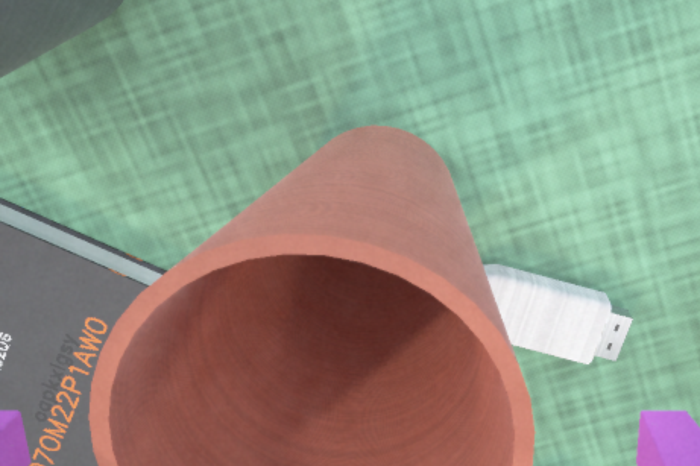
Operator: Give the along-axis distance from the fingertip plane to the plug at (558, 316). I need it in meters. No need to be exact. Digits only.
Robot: 0.10
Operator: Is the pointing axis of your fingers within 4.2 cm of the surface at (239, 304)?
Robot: Yes.
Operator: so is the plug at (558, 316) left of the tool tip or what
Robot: No.
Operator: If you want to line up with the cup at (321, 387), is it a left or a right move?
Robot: left
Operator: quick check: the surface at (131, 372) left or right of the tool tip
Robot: left
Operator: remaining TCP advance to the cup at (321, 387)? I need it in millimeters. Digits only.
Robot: 54
